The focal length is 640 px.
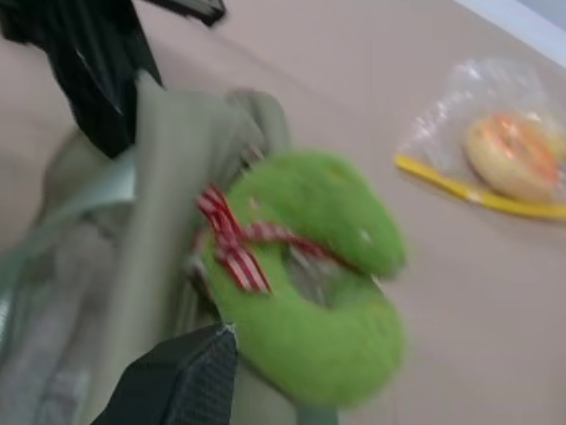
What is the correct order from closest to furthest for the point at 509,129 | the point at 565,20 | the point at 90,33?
the point at 90,33 → the point at 509,129 → the point at 565,20

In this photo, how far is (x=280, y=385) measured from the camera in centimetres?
14.6

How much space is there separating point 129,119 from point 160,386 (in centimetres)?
15.0

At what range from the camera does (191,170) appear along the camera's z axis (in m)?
0.173

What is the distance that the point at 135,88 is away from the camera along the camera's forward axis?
218 millimetres

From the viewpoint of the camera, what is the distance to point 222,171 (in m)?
0.179

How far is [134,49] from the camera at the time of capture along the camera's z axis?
0.226 metres

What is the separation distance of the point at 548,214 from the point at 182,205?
0.455 metres

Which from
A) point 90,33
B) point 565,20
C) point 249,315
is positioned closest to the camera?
point 249,315

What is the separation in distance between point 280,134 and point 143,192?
0.053 meters

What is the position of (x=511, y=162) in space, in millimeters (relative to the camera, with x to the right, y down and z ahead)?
(189, -42, 519)

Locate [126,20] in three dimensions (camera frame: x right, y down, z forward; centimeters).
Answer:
(-5.3, -6.5, 23.1)

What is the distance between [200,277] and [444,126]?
39.0 cm

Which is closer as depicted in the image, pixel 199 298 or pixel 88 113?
pixel 199 298

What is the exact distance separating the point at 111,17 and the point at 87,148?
4.5 cm

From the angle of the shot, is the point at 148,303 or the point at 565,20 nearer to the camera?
the point at 148,303

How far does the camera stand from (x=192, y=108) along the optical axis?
18.2 centimetres

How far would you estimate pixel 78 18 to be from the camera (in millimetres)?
220

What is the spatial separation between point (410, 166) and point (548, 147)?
5.99 inches

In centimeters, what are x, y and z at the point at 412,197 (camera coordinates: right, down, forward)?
(9.8, -1.1, 48.2)

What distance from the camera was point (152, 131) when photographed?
0.175 m

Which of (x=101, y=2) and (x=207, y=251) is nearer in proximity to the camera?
(x=207, y=251)

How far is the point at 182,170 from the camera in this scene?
171mm
